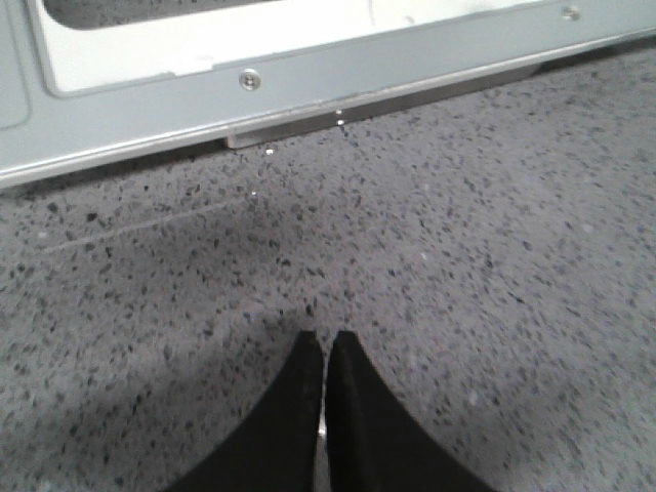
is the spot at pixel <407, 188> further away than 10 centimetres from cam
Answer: Yes.
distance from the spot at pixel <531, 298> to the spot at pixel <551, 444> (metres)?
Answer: 0.048 metres.
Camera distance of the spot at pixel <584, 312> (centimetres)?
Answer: 18.5 centimetres.
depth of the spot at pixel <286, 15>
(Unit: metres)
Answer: 0.162 metres.
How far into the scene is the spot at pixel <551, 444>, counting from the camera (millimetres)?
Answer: 169 millimetres.
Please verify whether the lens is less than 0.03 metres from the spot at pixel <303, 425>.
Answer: No.
